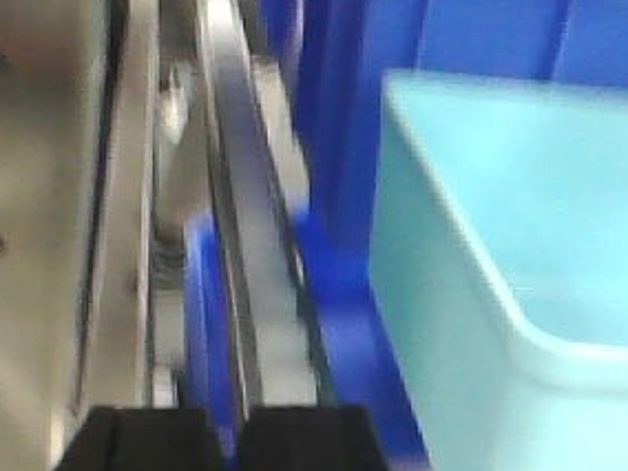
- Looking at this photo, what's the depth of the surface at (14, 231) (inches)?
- The surface at (14, 231) has a depth from the camera of 10.6 inches.
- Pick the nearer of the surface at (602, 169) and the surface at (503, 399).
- Depth-wise, of the surface at (602, 169) and the surface at (503, 399), the nearer is the surface at (503, 399).
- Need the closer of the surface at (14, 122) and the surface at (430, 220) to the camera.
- Between the surface at (14, 122) and the surface at (430, 220), the one closer to the camera is the surface at (14, 122).
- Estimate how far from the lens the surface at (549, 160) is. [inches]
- The surface at (549, 160) has a depth from the camera of 20.5 inches.
